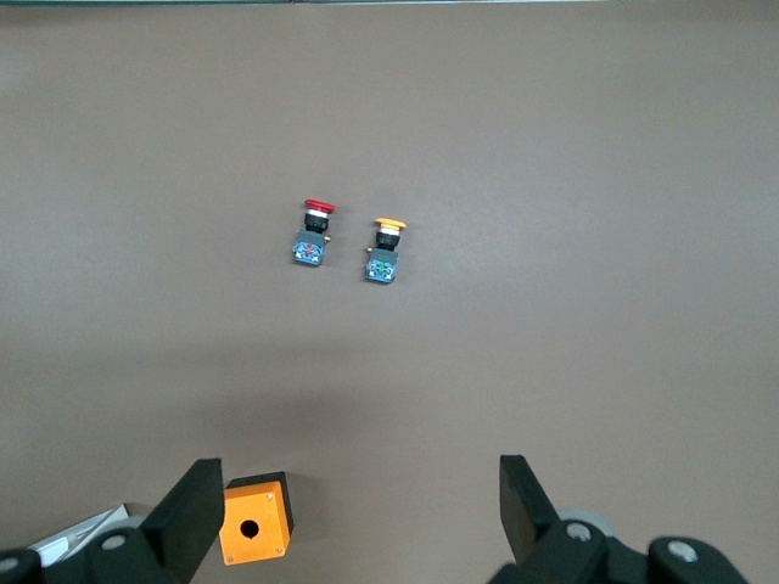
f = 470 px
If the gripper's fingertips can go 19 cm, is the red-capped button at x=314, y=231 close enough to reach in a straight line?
no
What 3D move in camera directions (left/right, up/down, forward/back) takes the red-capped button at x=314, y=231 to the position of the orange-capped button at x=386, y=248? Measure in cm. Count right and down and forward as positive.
[8.8, 2.0, 0.7]
